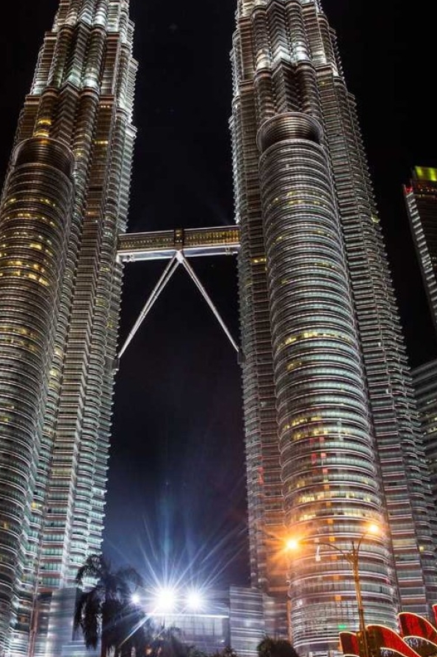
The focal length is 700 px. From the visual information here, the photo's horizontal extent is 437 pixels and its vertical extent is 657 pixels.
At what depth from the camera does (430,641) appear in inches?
1933

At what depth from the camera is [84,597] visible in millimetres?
80398

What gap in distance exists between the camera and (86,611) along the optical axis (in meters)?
79.4

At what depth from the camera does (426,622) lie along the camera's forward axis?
1960 inches
